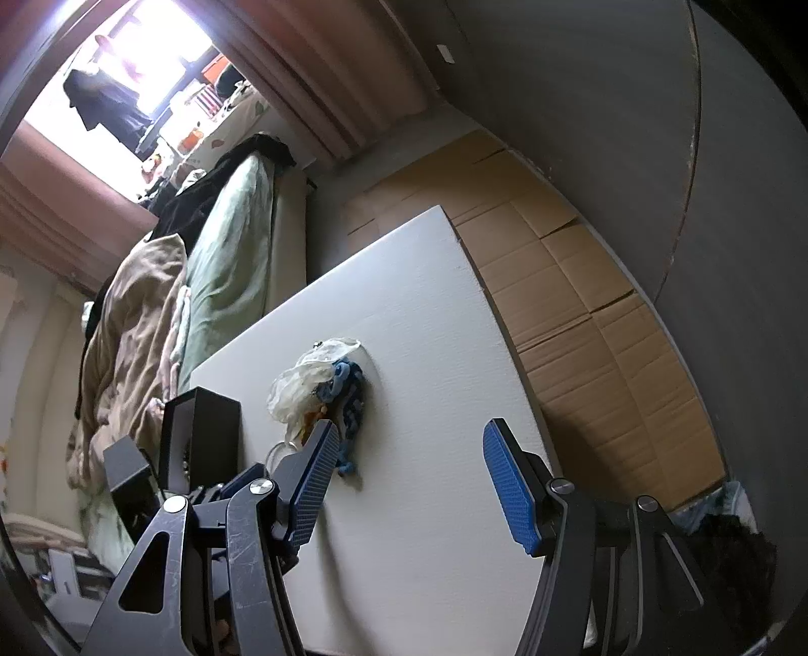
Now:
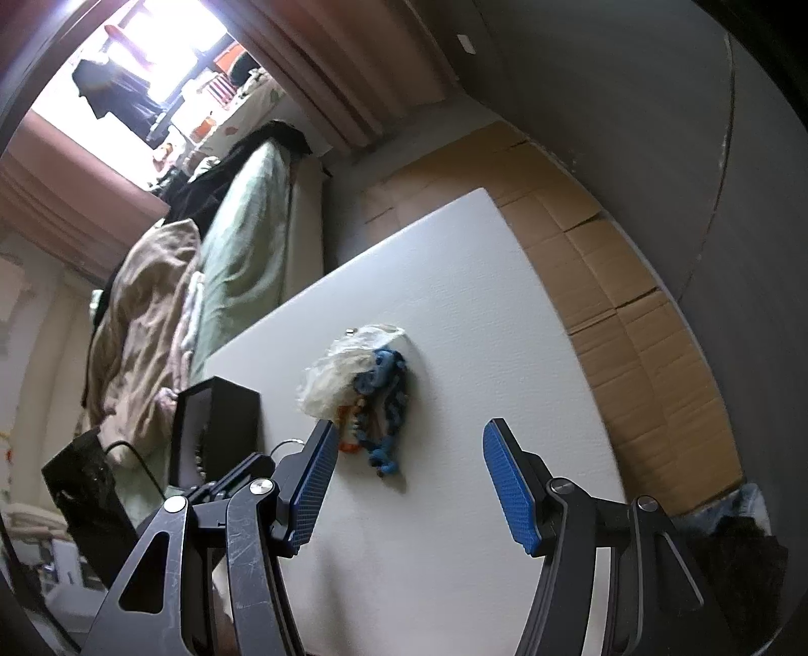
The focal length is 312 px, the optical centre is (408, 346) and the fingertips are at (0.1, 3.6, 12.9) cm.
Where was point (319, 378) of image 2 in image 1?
[286, 388]
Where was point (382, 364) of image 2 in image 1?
[339, 375]
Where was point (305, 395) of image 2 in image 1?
[275, 403]
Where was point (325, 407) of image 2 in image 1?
[292, 414]
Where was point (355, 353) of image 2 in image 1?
[316, 365]
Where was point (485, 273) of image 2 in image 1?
[434, 290]
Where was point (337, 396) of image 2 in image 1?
[302, 404]
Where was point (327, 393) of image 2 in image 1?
[294, 401]
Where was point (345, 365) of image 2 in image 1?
[309, 376]
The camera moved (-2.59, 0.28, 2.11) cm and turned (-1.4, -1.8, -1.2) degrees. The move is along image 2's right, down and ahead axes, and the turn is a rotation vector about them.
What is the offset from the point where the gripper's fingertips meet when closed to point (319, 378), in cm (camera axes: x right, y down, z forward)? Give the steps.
In image 1: (286, 388)
Lens distortion: too large to triangulate
Estimated depth: about 21.6 cm
Right of the camera: about -6.4 cm
Down from the camera: about 2.3 cm
From the fingertips = (right, down, depth) - fingertips = (-6.4, 2.3, 21.6) - (0.1, 3.6, 12.9) = (-6.5, -1.3, 8.7) cm
Between the fingers? no
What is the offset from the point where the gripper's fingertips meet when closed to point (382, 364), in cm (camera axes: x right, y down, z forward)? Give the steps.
In image 1: (339, 375)
Lens distortion: small
Corrected for the turn = (339, 375) rotated by (1.4, 1.8, 1.2) degrees = (349, 366)
Parallax in x = 349 - 382 = -33 px
Pixels from centre = 349 - 408 = -59 px
Depth = (focal length * move right - pixels from centre * move ahead) / parallax = (312 * (-2.59) - (-59) * 2.11) / (-33) = (-808.08 - (-124.49)) / (-33) = -683.59 / (-33) = 20.7 cm
Right of the camera = (x - centre x) * depth / focal length = (382 - 408) * 20.7 / 312 = -1.7 cm
Down from the camera = (y - centre y) * depth / focal length = (364 - 346) * 20.7 / 312 = 1.2 cm
From the fingertips = (right, down, depth) - fingertips = (-1.7, 1.2, 20.7) - (0.1, 3.6, 12.9) = (-1.8, -2.4, 7.8) cm
Between the fingers? no
